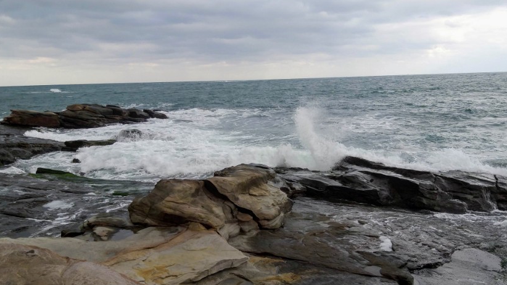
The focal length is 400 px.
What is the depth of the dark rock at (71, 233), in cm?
637.9
